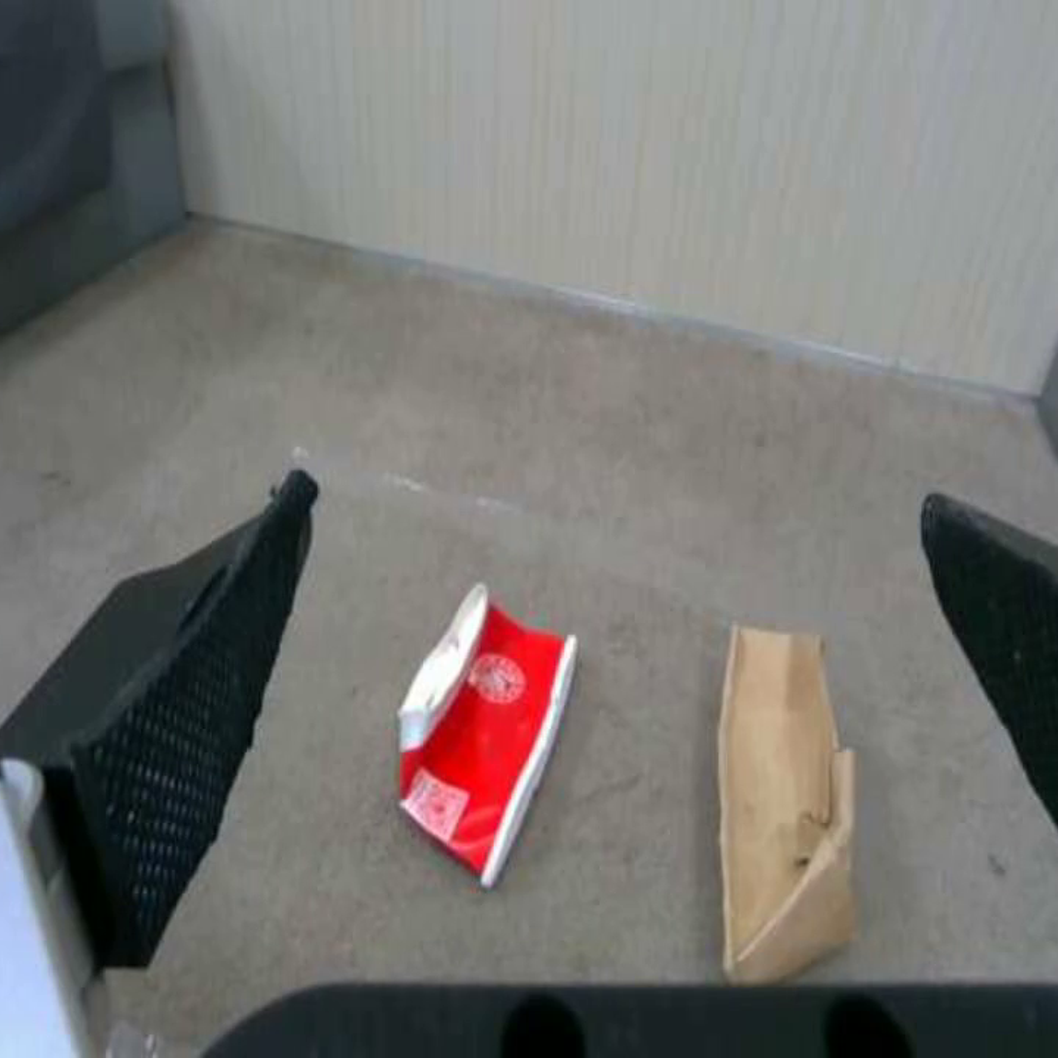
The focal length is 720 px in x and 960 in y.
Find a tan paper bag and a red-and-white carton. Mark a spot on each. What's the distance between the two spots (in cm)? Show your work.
Tan paper bag: pixel (778, 801), depth ~ 43.9 cm
Red-and-white carton: pixel (491, 738), depth ~ 47.9 cm
Gap across the image ~ 18.0 cm
Depth gap = 47.9 - 43.9 = 4.0 cm
Distance = sqrt(gap across the image**2 + depth gap**2) = sqrt(18.0**2 + 4.0**2) = 18.4 cm
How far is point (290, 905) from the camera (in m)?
0.41
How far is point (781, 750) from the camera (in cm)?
46.5
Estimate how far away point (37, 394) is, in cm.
73.5
